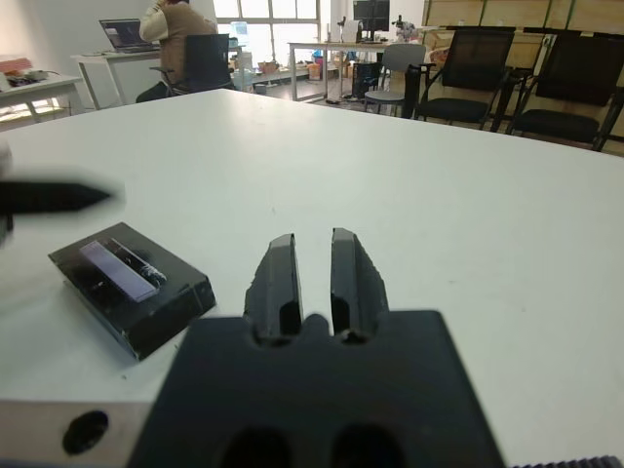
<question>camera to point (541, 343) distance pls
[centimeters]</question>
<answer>The depth is 17.6 centimeters.</answer>
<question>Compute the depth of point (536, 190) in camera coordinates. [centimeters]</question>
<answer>35.1 centimeters.</answer>
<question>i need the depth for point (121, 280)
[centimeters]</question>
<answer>It's about 18.1 centimeters away.</answer>
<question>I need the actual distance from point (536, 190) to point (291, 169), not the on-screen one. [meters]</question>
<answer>Around 0.311 meters.</answer>
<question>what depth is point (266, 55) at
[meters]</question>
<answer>Depth: 4.190 meters.</answer>
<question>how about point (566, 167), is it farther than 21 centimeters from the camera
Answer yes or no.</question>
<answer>yes</answer>
